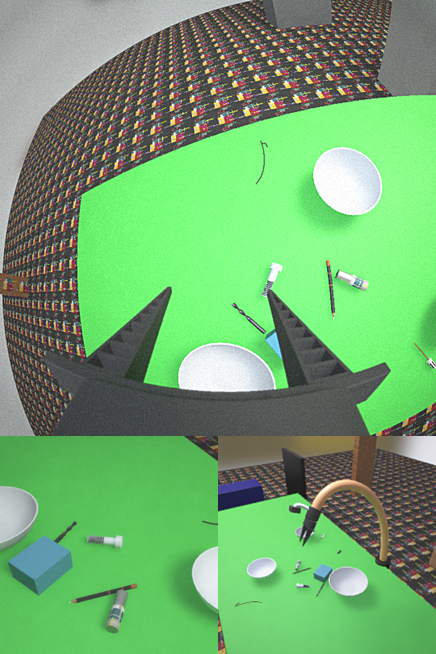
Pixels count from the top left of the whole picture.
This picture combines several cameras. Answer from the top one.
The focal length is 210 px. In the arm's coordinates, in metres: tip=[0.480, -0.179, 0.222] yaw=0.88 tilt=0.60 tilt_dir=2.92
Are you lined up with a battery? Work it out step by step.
Battery: pixel (351, 280)
Spot straight below the gripper: (262, 284)
Error right in the image: about 0.178 m
Error up in the image: about -0.001 m
Image right, in the arm's axes = (cos(yaw), sin(yaw)) = (cos(0.88), sin(0.88)) = (0.637, 0.771)
Image up, in the arm's axes = (-sin(yaw), cos(yaw)) = (-0.771, 0.637)
Move = error right * image right + error up * image up = 0.178 * (0.637, 0.771) + (-0.001) * (-0.771, 0.637) = (0.114, 0.137) m
New position = tip + move = (0.480, -0.179) + (0.114, 0.137) = (0.594, -0.042) m
Length of the move = sqrt(0.114^2 + 0.137^2) = 0.178 m
Lined up (within 0.02 m)? 0.178 >= 0.02, so no
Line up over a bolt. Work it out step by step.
Bolt: pixel (272, 277)
Spot straight below the gripper: (262, 284)
Error right in the image: about 0.021 m
Error up in the image: about 0.014 m
Image right, in the arm's axes = (cos(yaw), sin(yaw)) = (cos(0.88), sin(0.88)) = (0.637, 0.771)
Image up, in the arm's axes = (-sin(yaw), cos(yaw)) = (-0.771, 0.637)
Move = error right * image right + error up * image up = 0.021 * (0.637, 0.771) + 0.014 * (-0.771, 0.637) = (0.003, 0.025) m
New position = tip + move = (0.480, -0.179) + (0.003, 0.025) = (0.483, -0.154) m
Length of the move = sqrt(0.003^2 + 0.025^2) = 0.025 m
Already lined up (within 0.02 m)? 0.025 >= 0.02, so no
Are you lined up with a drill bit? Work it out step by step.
Drill bit: pixel (250, 319)
Spot straight below the gripper: (262, 284)
Error right in the image: about -0.022 m
Error up in the image: about -0.072 m
Image right, in the arm's axes = (cos(yaw), sin(yaw)) = (cos(0.88), sin(0.88)) = (0.637, 0.771)
Image up, in the arm's axes = (-sin(yaw), cos(yaw)) = (-0.771, 0.637)
Move = error right * image right + error up * image up = -0.022 * (0.637, 0.771) + (-0.072) * (-0.771, 0.637) = (0.041, -0.063) m
New position = tip + move = (0.480, -0.179) + (0.041, -0.063) = (0.521, -0.242) m
Length of the move = sqrt(0.041^2 + (-0.063)^2) = 0.075 m
Lined up (within 0.02 m)? 0.075 >= 0.02, so no
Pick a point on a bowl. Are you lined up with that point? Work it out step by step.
Bowl: pixel (224, 370)
Spot straight below the gripper: (262, 284)
Error right in the image: about -0.070 m
Error up in the image: about -0.194 m
Image right, in the arm's axes = (cos(yaw), sin(yaw)) = (cos(0.88), sin(0.88)) = (0.637, 0.771)
Image up, in the arm's axes = (-sin(yaw), cos(yaw)) = (-0.771, 0.637)
Move = error right * image right + error up * image up = -0.070 * (0.637, 0.771) + (-0.194) * (-0.771, 0.637) = (0.105, -0.178) m
New position = tip + move = (0.480, -0.179) + (0.105, -0.178) = (0.585, -0.357) m
Length of the move = sqrt(0.105^2 + (-0.178)^2) = 0.207 m
Lined up (within 0.02 m)? 0.207 >= 0.02, so no
